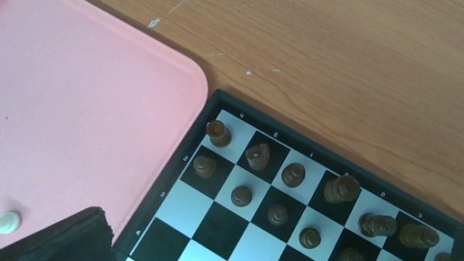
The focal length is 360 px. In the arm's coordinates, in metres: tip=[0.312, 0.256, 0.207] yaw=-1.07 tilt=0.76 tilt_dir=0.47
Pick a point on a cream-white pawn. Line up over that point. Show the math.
Cream-white pawn: at (5, 224)
Where the gripper would land: (277, 229)
Gap right in the picture ≈ -0.205 m
Gap up in the picture ≈ 0.000 m
Picture right, in the arm's axes = (cos(yaw), sin(yaw)) = (cos(-1.07), sin(-1.07)) = (0.480, -0.877)
Picture up, in the arm's axes = (-sin(yaw), cos(yaw)) = (0.877, 0.480)
Move = gap right × picture right + gap up × picture up = -0.205 × (0.480, -0.877) + 0.000 × (0.877, 0.480) = (-0.098, 0.180) m
Goal = tip + move = (0.312, 0.256) + (-0.098, 0.180) = (0.214, 0.436) m
Distance to move = √((-0.098)² + 0.180²) = 0.205 m
Lined up to begin with (within 0.02 m)? 0.205 ≥ 0.02, so no
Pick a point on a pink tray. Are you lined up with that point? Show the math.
Pink tray: at (95, 103)
Where the gripper would land: (277, 229)
Gap right in the picture ≈ -0.157 m
Gap up in the picture ≈ 0.098 m
Picture right, in the arm's axes = (cos(yaw), sin(yaw)) = (cos(-1.07), sin(-1.07)) = (0.480, -0.877)
Picture up, in the arm's axes = (-sin(yaw), cos(yaw)) = (0.877, 0.480)
Move = gap right × picture right + gap up × picture up = -0.157 × (0.480, -0.877) + 0.098 × (0.877, 0.480) = (0.011, 0.185) m
Goal = tip + move = (0.312, 0.256) + (0.011, 0.185) = (0.323, 0.441) m
Distance to move = √(0.011² + 0.185²) = 0.185 m
Lined up (within 0.02 m)? 0.185 ≥ 0.02, so no
